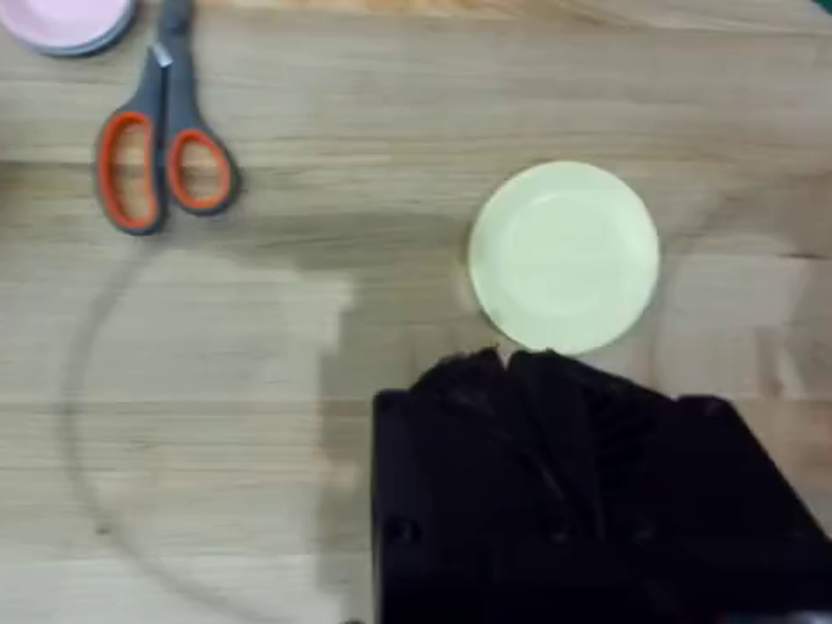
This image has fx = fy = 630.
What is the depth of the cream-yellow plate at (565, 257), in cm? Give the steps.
True span ≈ 11.8 cm
Edge pixels: (467, 258), (661, 258)
Span in pixels = 661 − 467 = 194 px
Distance = focal length × true span ÷ span in pixels = 630 × 11.8 ÷ 194 = 38.3 cm
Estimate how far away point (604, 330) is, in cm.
38.3
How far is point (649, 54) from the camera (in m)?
0.385
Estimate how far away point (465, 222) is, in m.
0.381
